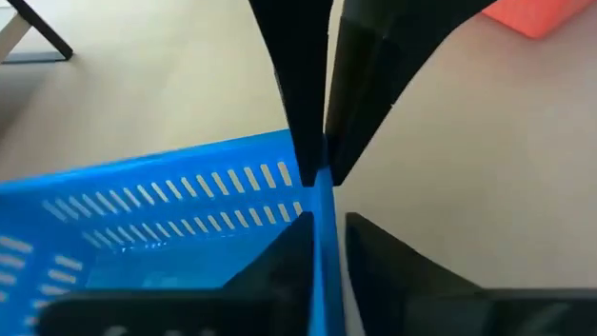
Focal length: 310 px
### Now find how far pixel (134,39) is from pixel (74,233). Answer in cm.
19.8 cm

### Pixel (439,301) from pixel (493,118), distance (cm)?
16.6 cm

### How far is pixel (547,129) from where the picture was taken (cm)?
16.7 cm

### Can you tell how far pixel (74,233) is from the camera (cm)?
15.4 cm

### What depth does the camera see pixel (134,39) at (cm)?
27.9 cm

